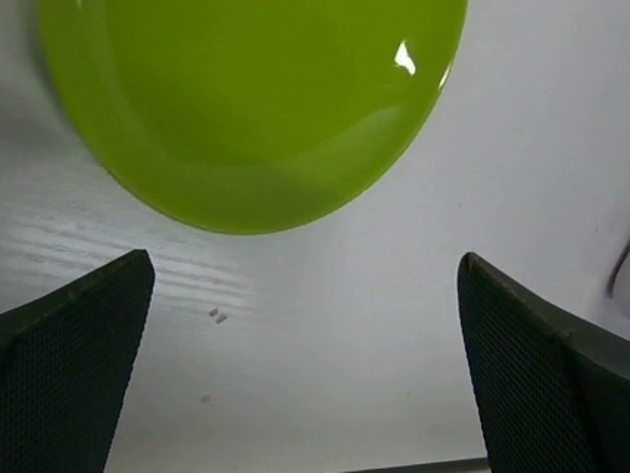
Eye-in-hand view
How far is the spot at pixel x=361, y=242 from where the picture was taken? (Unit: m)
Answer:
About 0.259 meters from the camera.
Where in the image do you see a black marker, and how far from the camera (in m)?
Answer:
I don't see the black marker anywhere in the frame.
Is the spot at pixel x=147, y=441 or the spot at pixel x=250, y=202 the nearer one?
Answer:
The spot at pixel x=250, y=202 sits closer.
How far does the lime green plate at x=252, y=13 lie from the point of view of this shot? (Unit: m)
Answer:
It's roughly 0.178 meters from the lens.
